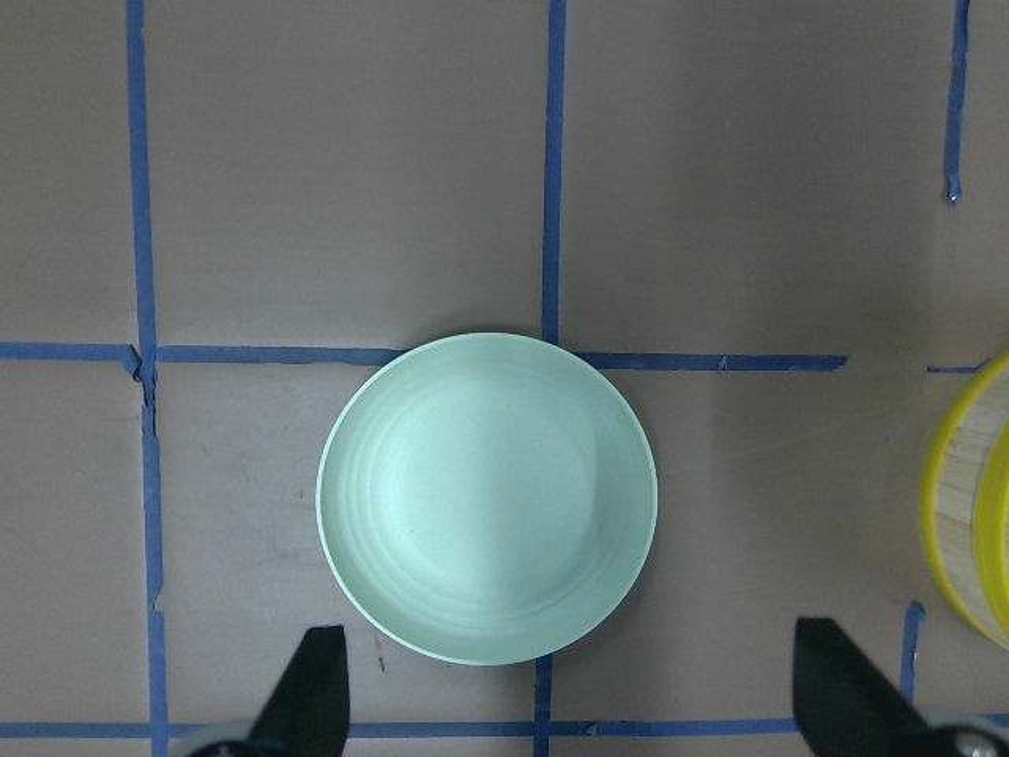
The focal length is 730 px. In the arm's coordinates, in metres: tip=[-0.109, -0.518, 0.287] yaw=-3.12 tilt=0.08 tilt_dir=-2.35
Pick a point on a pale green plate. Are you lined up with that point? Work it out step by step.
Pale green plate: at (489, 489)
Where the gripper would land: (505, 450)
Error right in the picture ≈ -0.011 m
Error up in the picture ≈ -0.024 m
Picture right, in the arm's axes = (cos(yaw), sin(yaw)) = (cos(-3.12), sin(-3.12)) = (-1.000, -0.022)
Picture up, in the arm's axes = (-sin(yaw), cos(yaw)) = (0.022, -1.000)
Move = error right * picture right + error up * picture up = -0.011 * (-1.000, -0.022) + (-0.024) * (0.022, -1.000) = (0.010, 0.024) m
New position = tip + move = (-0.109, -0.518) + (0.010, 0.024) = (-0.099, -0.494) m
Distance to move = sqrt(0.010^2 + 0.024^2) = 0.026 m
Lined up (within 0.02 m)? 0.026 >= 0.02, so no
